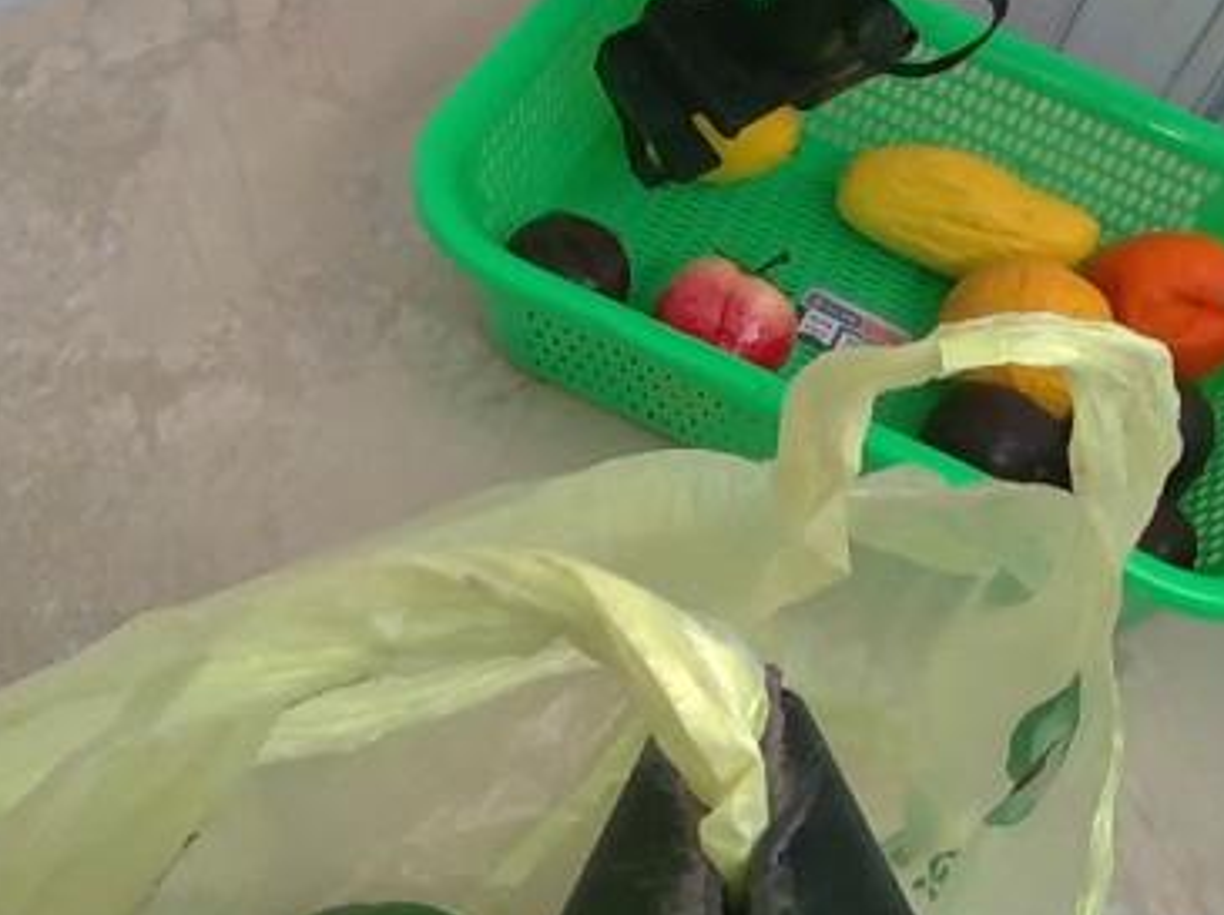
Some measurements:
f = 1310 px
Q1. A sideways reach starts at the dark fruit at x=558, y=242 and ends at the long yellow fruit at x=960, y=212. Which image direction is that, right or left?
A1. right

Q2. Is it true that the long yellow fruit at x=960, y=212 is anywhere but the left half of the image?
A2. yes

